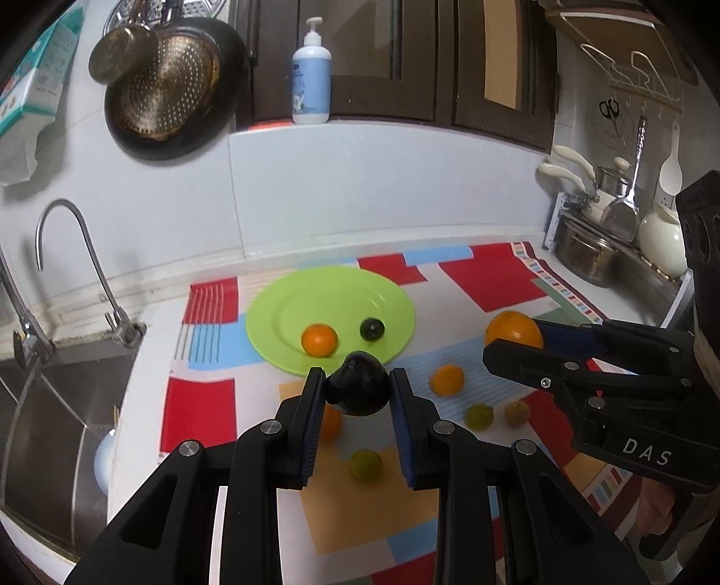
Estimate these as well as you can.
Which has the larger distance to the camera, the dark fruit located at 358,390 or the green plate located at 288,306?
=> the green plate
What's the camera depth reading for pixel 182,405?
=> about 9.3 inches
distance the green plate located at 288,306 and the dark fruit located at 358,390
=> about 11.5 inches
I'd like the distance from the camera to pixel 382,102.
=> about 15.5 inches
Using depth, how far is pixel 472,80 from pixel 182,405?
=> about 28.4 inches
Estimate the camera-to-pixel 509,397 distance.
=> about 10.4 inches
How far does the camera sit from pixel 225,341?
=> about 13.0 inches
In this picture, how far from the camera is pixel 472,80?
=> about 15.2 inches
